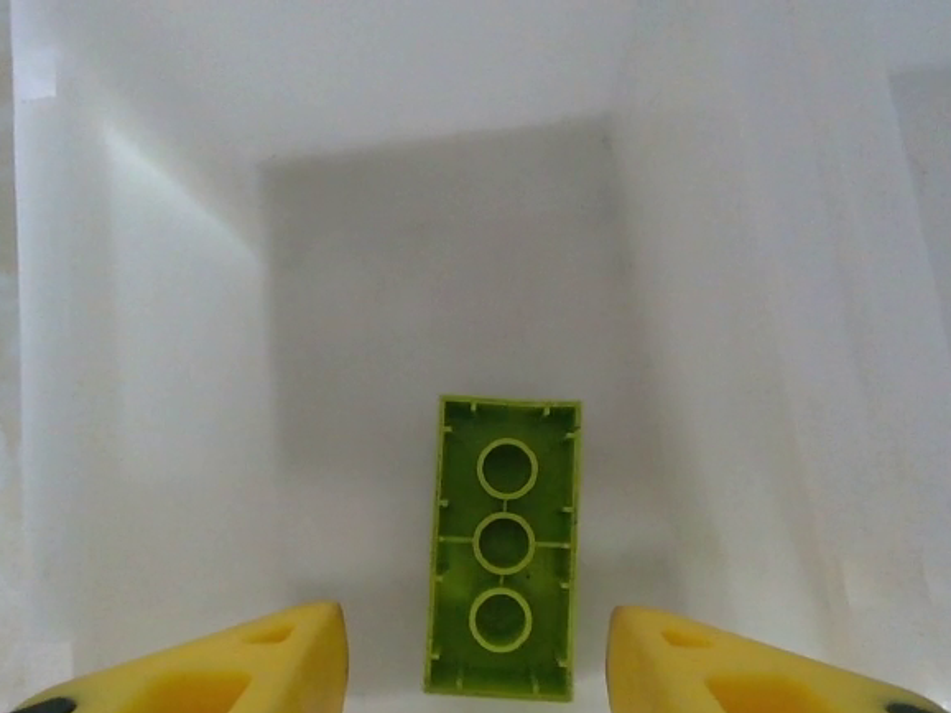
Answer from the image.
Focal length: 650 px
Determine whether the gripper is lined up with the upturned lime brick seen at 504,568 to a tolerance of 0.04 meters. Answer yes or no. Yes.
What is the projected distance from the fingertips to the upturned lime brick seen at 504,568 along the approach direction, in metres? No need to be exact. Looking down the gripper's axis, the fingertips are behind the upturned lime brick seen at 504,568 by 0.04 meters.
